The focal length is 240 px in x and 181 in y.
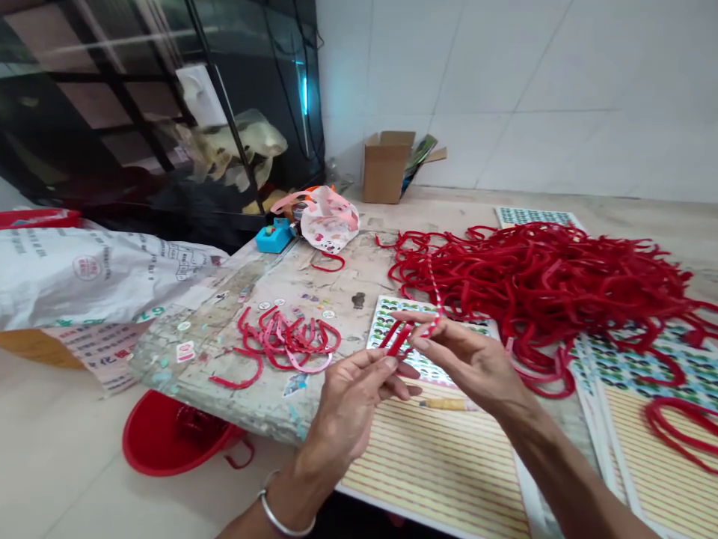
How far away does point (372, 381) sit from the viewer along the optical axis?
0.224m

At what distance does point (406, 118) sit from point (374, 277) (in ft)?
2.784

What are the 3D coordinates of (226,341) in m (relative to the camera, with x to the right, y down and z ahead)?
(-0.262, 0.188, 0.429)

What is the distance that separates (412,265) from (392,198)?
1.599 feet

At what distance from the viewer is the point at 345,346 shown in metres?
0.442

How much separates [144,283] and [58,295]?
0.200 m

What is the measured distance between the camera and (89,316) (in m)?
0.557

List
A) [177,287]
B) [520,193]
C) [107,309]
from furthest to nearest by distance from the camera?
[520,193]
[177,287]
[107,309]

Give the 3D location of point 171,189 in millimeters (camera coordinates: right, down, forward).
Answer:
(-888, -504, 984)

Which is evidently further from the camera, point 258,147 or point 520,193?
point 520,193

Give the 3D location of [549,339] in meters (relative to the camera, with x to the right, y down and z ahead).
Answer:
(0.324, 0.161, 0.467)

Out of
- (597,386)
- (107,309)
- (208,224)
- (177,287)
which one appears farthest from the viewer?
(208,224)

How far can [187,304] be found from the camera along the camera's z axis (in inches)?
19.48

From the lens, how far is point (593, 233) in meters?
0.819

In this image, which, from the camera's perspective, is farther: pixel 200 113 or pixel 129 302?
pixel 129 302

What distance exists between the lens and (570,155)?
946 millimetres

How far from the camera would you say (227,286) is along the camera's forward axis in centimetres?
54.9

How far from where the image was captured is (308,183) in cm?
98.1

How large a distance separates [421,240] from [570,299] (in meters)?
0.390

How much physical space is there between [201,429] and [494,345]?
1.046 metres

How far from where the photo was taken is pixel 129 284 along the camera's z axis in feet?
2.116

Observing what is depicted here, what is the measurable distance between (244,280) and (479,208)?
2.913ft

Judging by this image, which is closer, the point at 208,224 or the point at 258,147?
the point at 258,147
